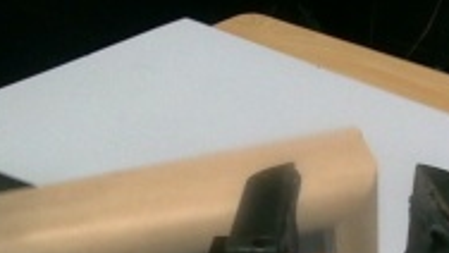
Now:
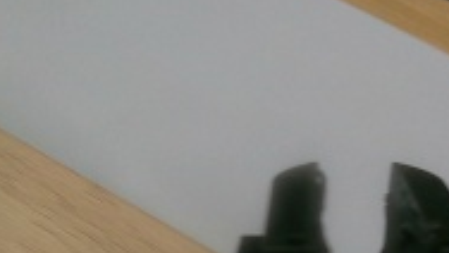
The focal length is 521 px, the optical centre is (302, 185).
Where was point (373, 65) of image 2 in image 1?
[384, 126]
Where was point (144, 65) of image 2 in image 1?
[187, 139]
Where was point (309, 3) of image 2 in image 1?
[324, 83]
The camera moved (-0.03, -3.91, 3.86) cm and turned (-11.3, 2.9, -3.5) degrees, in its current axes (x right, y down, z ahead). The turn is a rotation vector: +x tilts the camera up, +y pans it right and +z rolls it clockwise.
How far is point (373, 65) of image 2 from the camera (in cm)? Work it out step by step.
Match in image 1: (384, 126)
Lens distortion: small
Without the rotation = (384, 126) rotated by (11.3, -2.9, 3.5) degrees = (367, 24)
Parallax in y = 24 − 65 = -41 px
Pixels from centre = 24 − 185 = -161 px
Depth = (focal length × move down − pixels from centre × move ahead) ÷ parallax = (521 × (-3.91) − (-161) × 3.86) ÷ (-41) = (-2037.11 − (-621.46)) ÷ (-41) = -1415.65 ÷ (-41) = 34.5 cm
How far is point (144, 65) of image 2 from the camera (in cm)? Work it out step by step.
Match in image 1: (187, 139)
Lens distortion: small
Without the rotation = (187, 139) rotated by (11.3, -2.9, 3.5) degrees = (160, 23)
Parallax in y = 23 − 65 = -42 px
Pixels from centre = 23 − 185 = -162 px
Depth = (focal length × move down − pixels from centre × move ahead) ÷ parallax = (521 × (-3.91) − (-162) × 3.86) ÷ (-42) = (-2037.11 − (-625.32)) ÷ (-42) = -1411.79 ÷ (-42) = 33.6 cm
